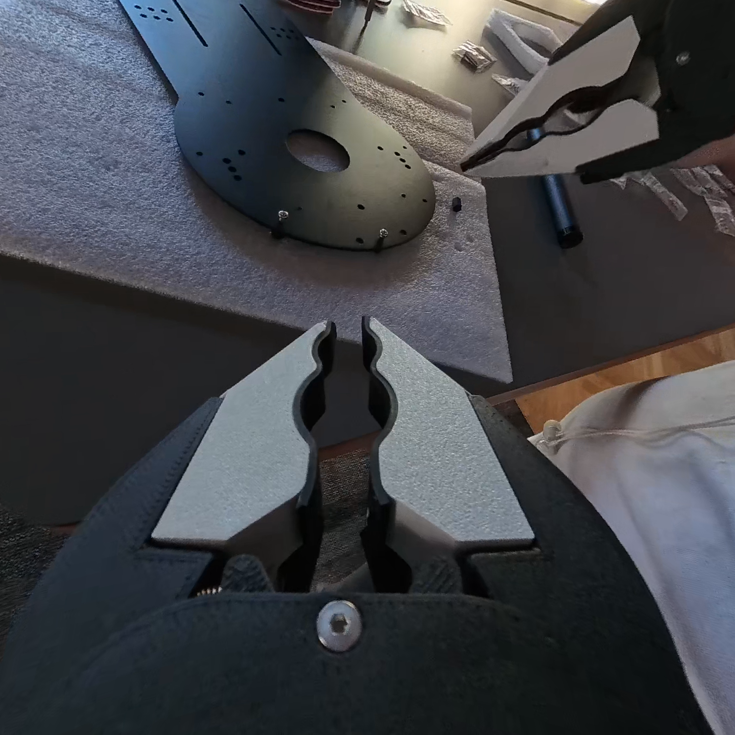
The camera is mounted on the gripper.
the spot at column 668, row 272 distance to camera (mm):
350
the dark desk at column 636, row 277 ↔ the small black cylindrical spacer at column 456, row 204 distance (mm):
175
sensor-to-dark desk at column 636, row 277 distance (mm):
323
lens-to-grey foam sheet at column 43, row 138 distance (mm):
168
closer one (the flat black perforated metal plate at column 290, row 124, the dark blue cylindrical handle at column 559, row 213):
flat black perforated metal plate
